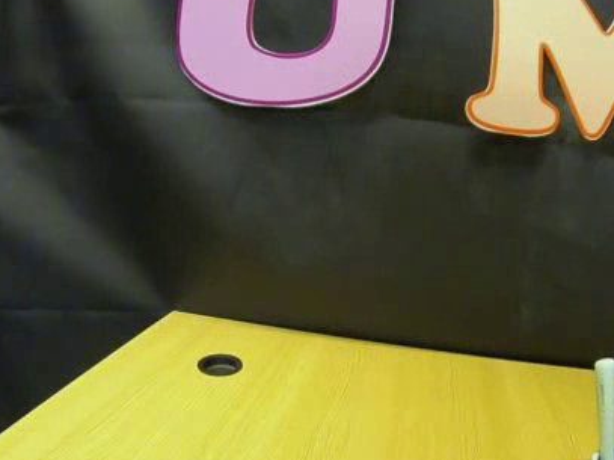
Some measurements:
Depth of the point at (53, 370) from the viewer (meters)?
0.680 meters.
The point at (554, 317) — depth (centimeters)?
57.9 centimeters.
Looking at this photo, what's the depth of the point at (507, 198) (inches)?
21.8 inches.
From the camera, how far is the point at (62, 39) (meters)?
0.574 meters.
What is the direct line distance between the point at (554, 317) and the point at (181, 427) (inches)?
19.4 inches.
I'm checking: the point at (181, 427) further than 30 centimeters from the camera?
Yes.
